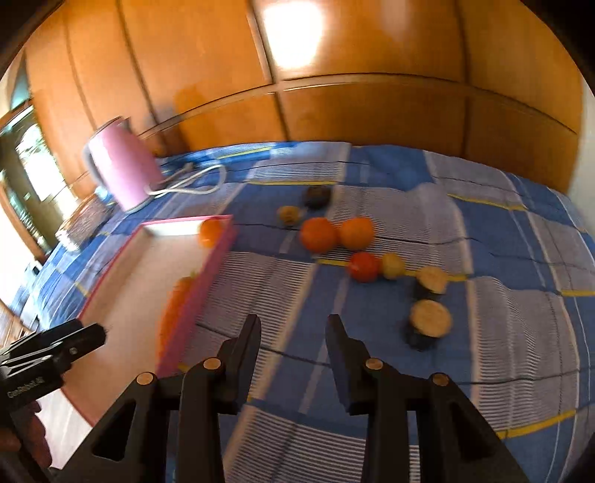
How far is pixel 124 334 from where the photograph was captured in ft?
0.703

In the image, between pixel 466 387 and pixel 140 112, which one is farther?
pixel 140 112

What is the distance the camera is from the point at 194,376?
0.222 ft

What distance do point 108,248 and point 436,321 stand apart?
0.575 metres

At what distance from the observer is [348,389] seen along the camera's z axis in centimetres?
6.9

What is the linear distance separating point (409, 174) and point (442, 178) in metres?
0.064

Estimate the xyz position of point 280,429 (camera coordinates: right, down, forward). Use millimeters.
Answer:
(-9, 125, 134)

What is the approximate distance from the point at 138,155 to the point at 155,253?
301 mm

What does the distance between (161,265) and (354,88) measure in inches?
18.01

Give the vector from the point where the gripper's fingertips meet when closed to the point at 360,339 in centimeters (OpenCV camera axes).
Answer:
(5.6, 3.0, 4.8)

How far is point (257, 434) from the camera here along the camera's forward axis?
0.439 feet

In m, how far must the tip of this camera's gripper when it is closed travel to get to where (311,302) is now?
0.085

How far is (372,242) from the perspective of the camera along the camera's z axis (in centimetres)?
25.0

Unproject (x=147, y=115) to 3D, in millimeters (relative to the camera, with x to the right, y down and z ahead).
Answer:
(-433, -430, 479)

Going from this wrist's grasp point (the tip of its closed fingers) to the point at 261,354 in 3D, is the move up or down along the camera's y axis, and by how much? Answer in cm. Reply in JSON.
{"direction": "down", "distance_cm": 4.5}

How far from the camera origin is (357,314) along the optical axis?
19.4cm

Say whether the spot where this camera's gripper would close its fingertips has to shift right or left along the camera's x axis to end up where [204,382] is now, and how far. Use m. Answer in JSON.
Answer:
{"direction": "left", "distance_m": 0.031}

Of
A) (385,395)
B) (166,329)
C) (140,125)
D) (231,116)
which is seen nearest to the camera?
(385,395)

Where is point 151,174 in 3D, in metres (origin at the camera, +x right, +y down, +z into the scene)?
(-0.349, -0.210, 0.459)

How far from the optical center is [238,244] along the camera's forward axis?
0.292m

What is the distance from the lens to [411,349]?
159 mm

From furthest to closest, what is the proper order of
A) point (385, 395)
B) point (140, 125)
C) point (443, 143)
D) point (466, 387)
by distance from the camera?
point (140, 125) → point (443, 143) → point (466, 387) → point (385, 395)

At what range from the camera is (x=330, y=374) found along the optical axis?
0.526ft

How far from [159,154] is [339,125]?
21.67 inches

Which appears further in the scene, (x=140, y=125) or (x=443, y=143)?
(x=140, y=125)

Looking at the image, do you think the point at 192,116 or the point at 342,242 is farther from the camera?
the point at 192,116

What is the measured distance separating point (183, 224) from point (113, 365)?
0.736 ft
